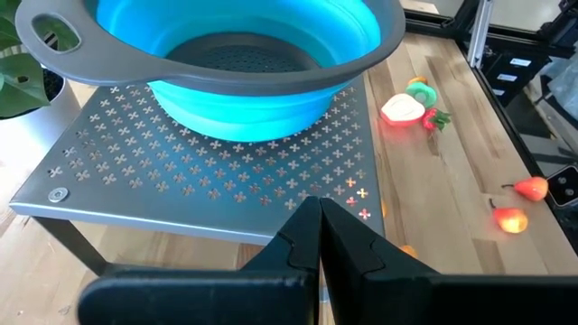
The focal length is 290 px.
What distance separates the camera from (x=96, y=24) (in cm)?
13.9

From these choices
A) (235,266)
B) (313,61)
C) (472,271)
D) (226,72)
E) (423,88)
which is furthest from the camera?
(423,88)

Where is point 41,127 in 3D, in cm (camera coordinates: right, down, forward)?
(-24.4, -3.7, 28.3)

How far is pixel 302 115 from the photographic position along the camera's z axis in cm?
18.9

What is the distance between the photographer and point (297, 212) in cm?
9.2

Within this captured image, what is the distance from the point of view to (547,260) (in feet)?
1.21

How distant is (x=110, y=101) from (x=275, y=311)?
9.83 inches

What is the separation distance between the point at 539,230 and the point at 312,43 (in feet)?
1.30

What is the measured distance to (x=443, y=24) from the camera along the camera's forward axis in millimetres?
710

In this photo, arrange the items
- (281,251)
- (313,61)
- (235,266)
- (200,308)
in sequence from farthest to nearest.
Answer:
1. (235,266)
2. (313,61)
3. (281,251)
4. (200,308)

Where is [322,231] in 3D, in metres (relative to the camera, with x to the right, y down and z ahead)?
(0.010, 0.020, 0.087)

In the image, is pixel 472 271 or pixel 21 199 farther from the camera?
pixel 472 271

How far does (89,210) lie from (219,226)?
0.08 meters

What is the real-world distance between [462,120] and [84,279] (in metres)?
0.59

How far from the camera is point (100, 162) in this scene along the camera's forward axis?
197 mm

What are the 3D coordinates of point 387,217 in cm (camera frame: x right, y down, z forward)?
(12.5, 6.6, 37.7)

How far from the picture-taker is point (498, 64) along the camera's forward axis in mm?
753

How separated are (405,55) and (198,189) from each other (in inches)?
23.51

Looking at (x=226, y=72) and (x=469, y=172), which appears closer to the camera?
(x=226, y=72)

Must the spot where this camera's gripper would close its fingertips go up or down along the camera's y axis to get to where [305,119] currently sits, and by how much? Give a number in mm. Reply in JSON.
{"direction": "up", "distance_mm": 51}

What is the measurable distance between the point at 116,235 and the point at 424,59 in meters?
0.66

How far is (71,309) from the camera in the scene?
0.26 metres

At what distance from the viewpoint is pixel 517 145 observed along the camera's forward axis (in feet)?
1.62

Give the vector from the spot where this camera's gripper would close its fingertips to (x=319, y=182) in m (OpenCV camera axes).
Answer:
(0.010, -0.007, 0.097)

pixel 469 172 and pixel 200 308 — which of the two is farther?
pixel 469 172

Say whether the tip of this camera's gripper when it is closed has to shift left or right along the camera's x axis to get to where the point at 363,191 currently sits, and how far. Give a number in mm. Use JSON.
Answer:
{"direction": "right", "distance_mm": 41}

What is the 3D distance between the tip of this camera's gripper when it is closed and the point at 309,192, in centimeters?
9.1
